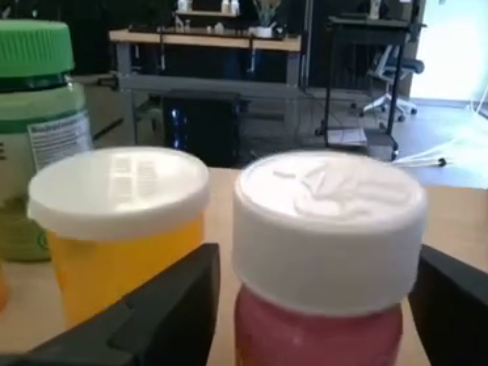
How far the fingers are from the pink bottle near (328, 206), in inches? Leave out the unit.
1.5
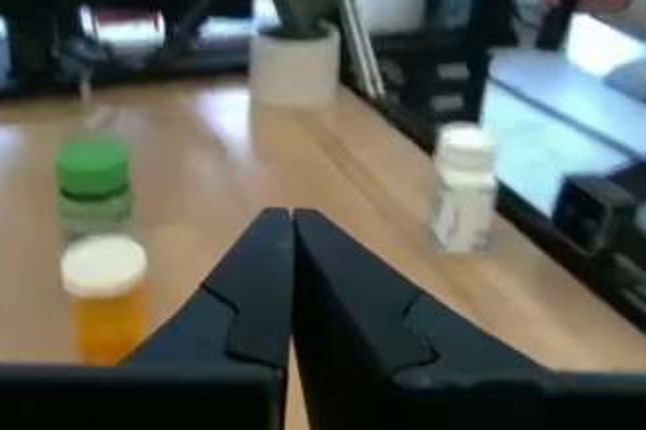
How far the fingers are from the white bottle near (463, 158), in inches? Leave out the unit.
14.3
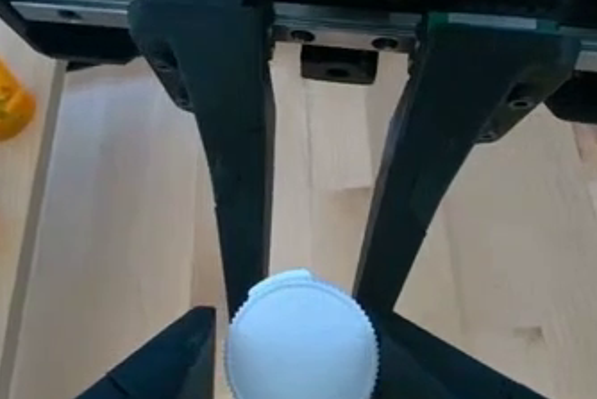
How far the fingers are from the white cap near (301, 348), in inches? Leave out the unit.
0.6
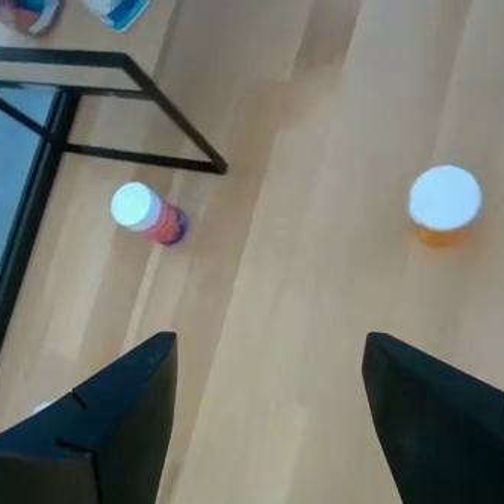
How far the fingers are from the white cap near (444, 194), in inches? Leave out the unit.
11.0
